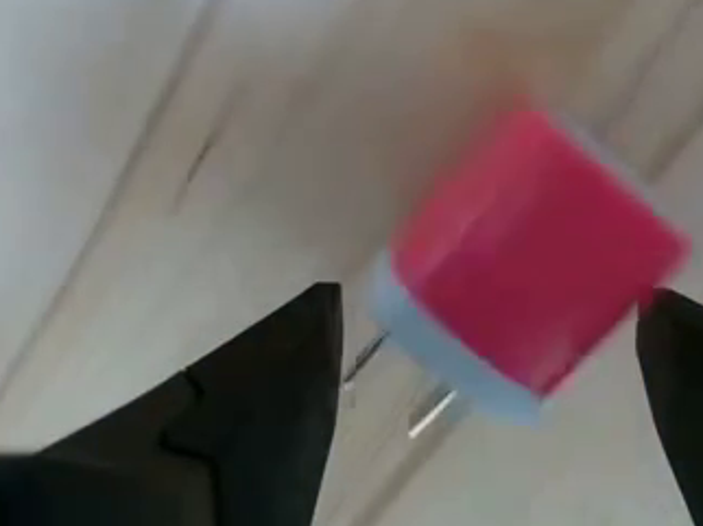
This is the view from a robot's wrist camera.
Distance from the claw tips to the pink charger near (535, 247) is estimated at 1.9 cm.
